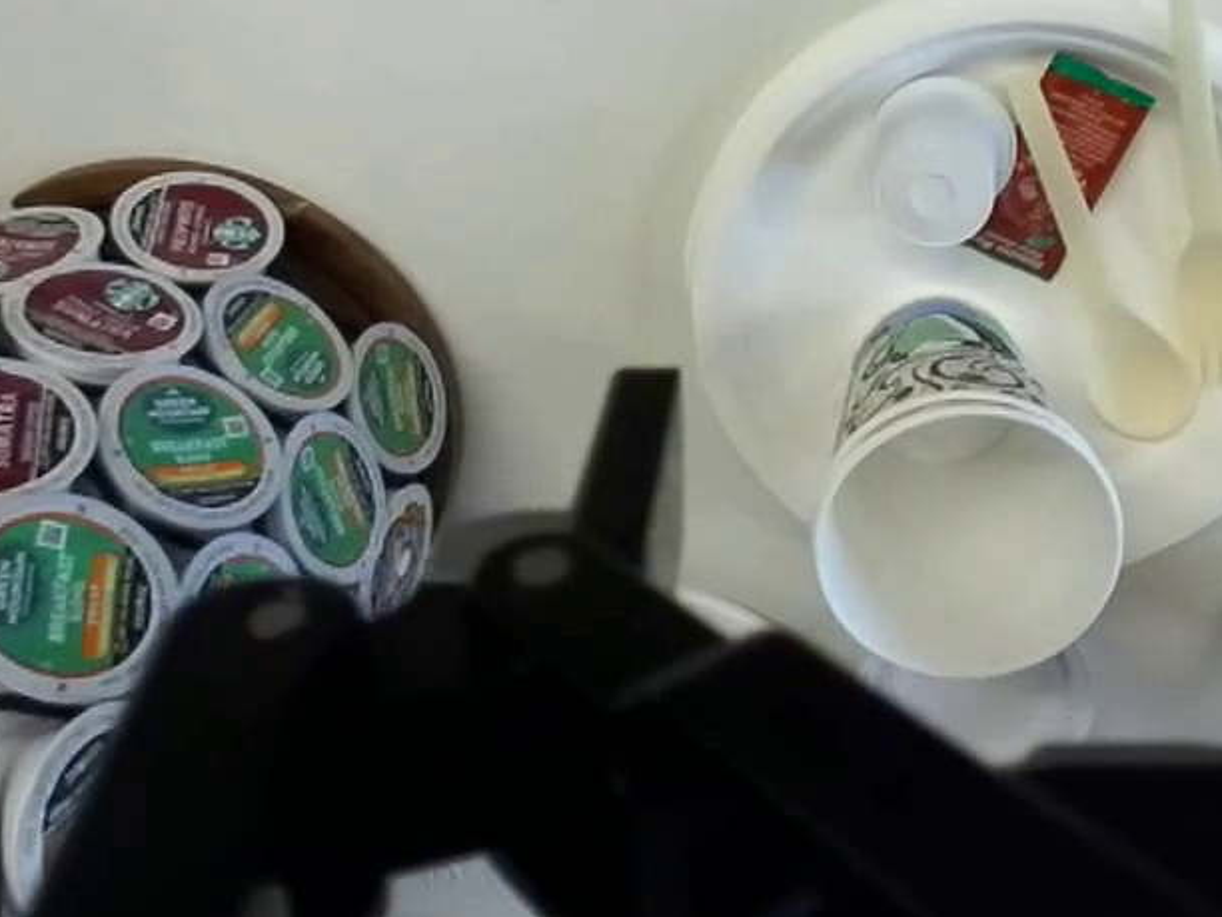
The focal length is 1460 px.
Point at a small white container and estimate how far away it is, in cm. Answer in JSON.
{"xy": [943, 154], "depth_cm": 47.7}
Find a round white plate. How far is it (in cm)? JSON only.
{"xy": [785, 334], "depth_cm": 51.8}
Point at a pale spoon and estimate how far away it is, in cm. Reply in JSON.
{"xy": [1141, 368], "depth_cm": 51.4}
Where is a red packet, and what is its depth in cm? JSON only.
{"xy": [1107, 130], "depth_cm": 48.2}
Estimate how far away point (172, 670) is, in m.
0.10
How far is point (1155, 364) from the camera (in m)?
0.51
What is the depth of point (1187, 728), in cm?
58.1
